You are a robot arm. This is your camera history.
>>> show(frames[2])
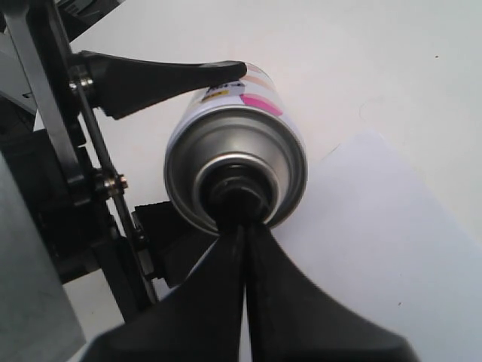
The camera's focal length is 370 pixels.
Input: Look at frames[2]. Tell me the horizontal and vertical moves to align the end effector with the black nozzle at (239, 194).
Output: left: 0.1in; up: 0.7in
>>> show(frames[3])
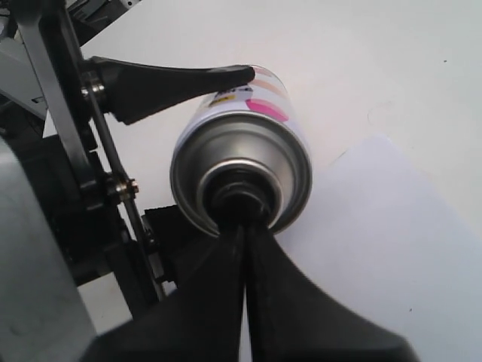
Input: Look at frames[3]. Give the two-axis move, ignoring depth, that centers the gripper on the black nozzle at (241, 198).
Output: left: 0.0in; up: 0.7in
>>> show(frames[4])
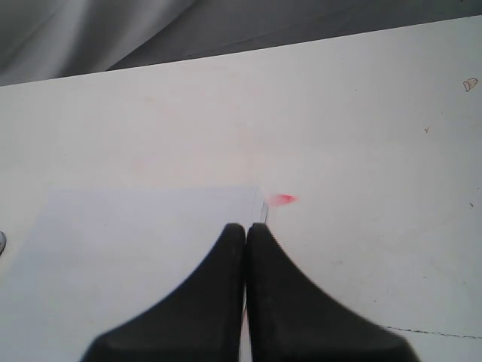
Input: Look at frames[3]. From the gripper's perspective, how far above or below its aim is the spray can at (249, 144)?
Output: up: 1.3in
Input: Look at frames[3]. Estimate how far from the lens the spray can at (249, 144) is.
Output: around 5.5in
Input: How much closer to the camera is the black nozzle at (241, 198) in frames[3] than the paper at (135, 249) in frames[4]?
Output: 12.0in
